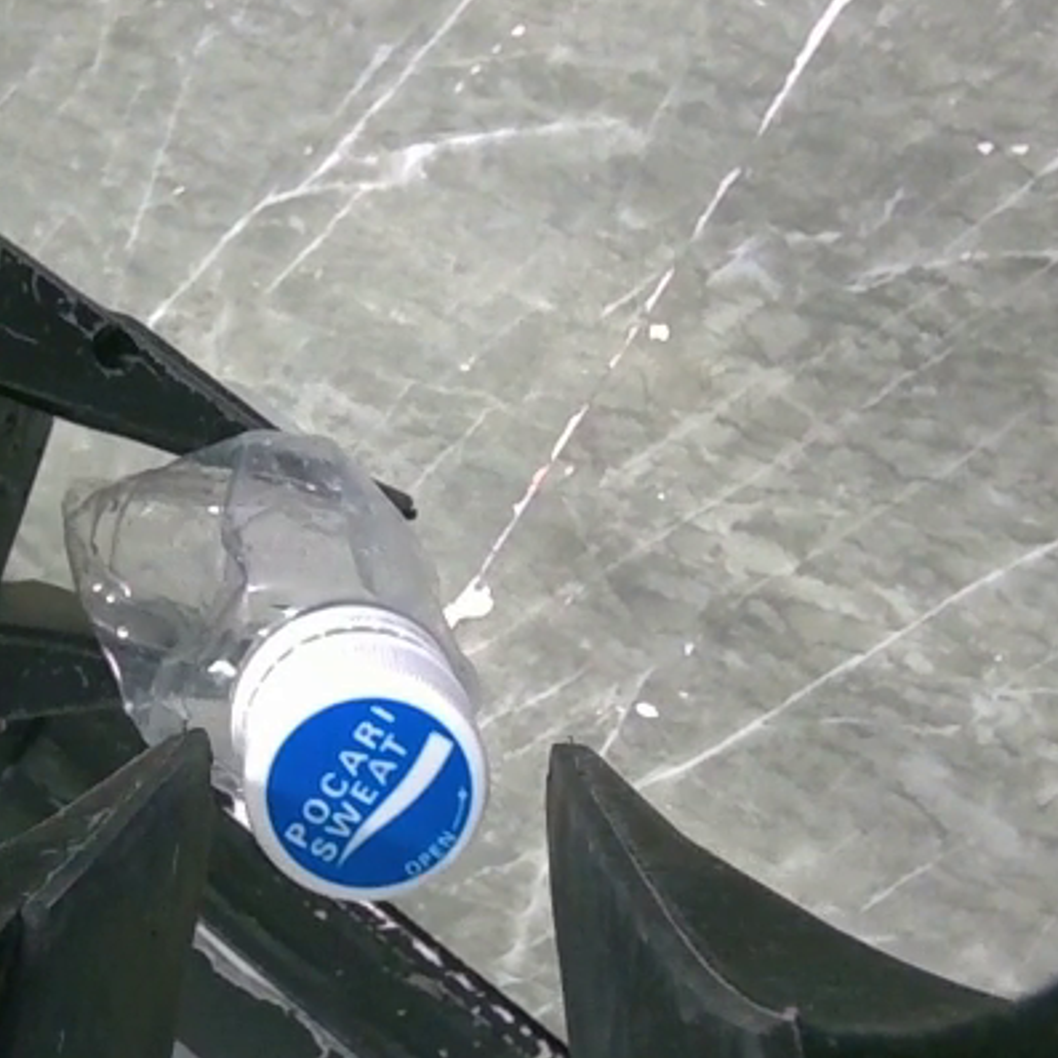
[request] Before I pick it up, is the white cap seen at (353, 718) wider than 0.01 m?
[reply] Yes.
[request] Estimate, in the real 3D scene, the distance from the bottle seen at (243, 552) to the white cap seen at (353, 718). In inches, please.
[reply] 2.5 in.
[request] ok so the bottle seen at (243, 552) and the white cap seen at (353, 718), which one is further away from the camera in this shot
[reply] The bottle.
